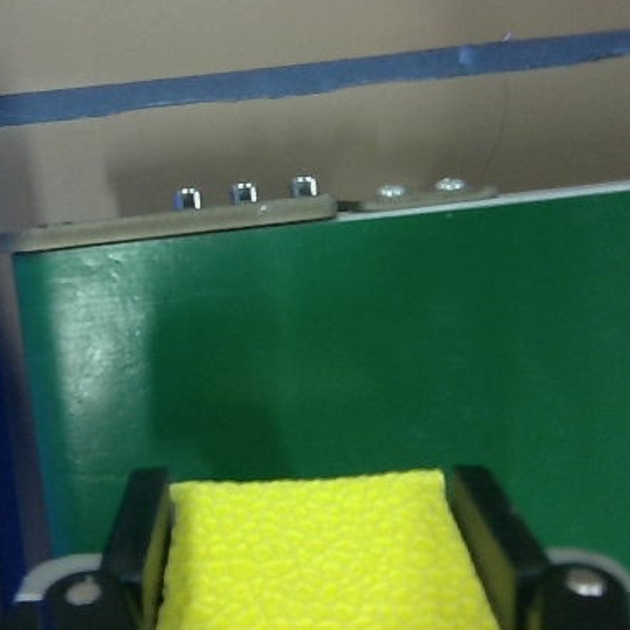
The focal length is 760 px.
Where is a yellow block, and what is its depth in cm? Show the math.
Location: (366, 551)
Edge pixels: (171, 550), (467, 550)
Size in pixels = 467 − 171 = 296 px
Actual size ≈ 5.2 cm
Distance = focal length × actual size ÷ size in pixels = 760 × 5.2 ÷ 296 = 13.4 cm
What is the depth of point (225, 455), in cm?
18.2
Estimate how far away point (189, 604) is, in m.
0.13
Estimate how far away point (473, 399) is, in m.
0.18
